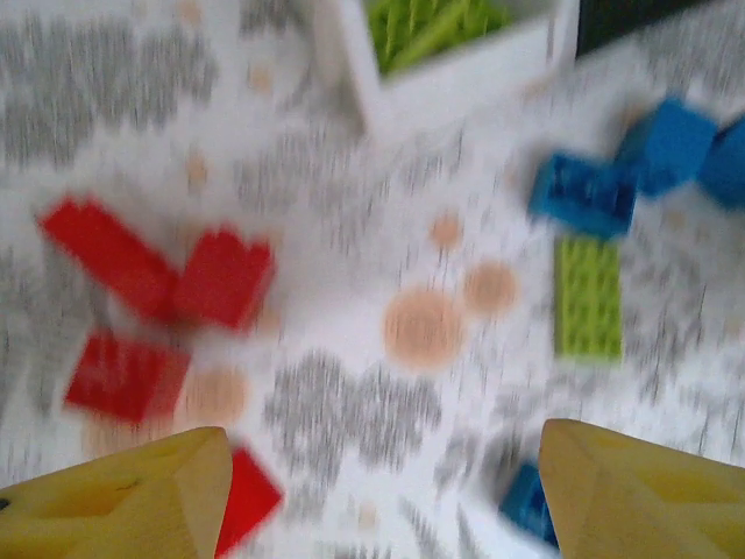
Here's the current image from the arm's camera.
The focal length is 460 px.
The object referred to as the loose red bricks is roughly 7 centimetres long.
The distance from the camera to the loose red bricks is 19 centimetres.
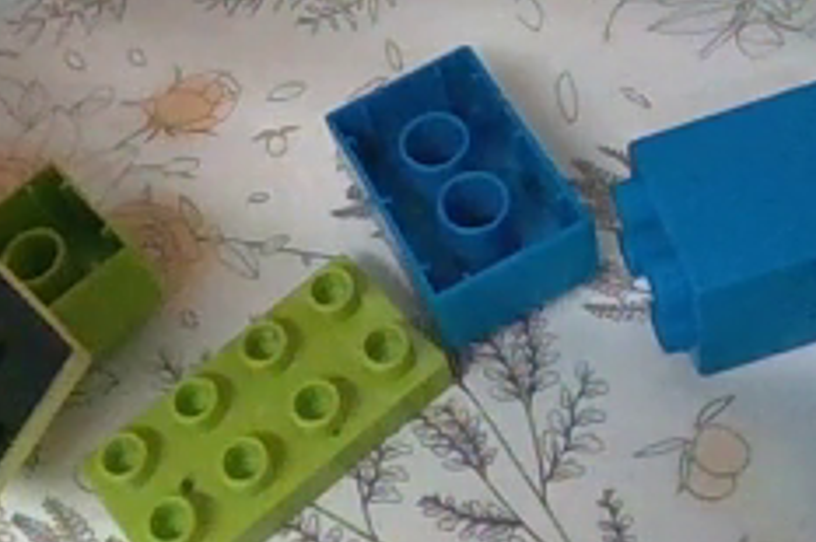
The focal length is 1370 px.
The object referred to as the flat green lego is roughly 6 centimetres long.
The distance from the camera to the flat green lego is 24 centimetres.
